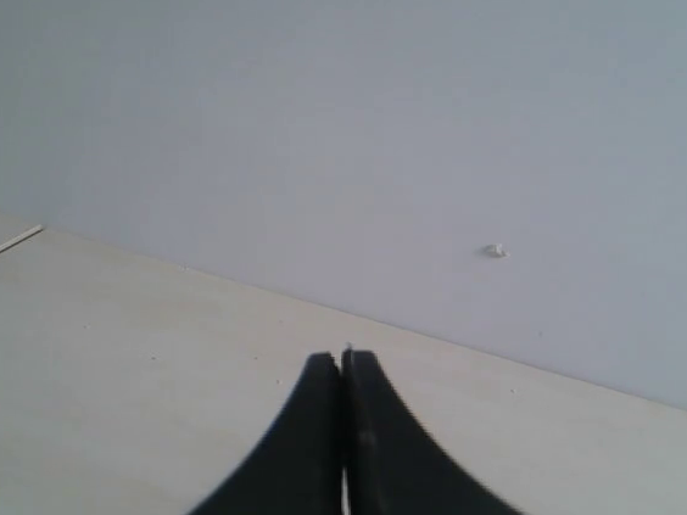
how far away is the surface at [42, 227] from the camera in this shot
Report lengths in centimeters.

Roughly 69.5 centimeters from the viewpoint.

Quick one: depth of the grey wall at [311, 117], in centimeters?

Roughly 57.4 centimeters from the viewpoint.

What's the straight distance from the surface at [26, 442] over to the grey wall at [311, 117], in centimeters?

Around 35.8 centimeters.

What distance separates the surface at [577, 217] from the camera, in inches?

23.0 inches, roughly.

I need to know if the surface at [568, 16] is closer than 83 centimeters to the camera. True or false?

True

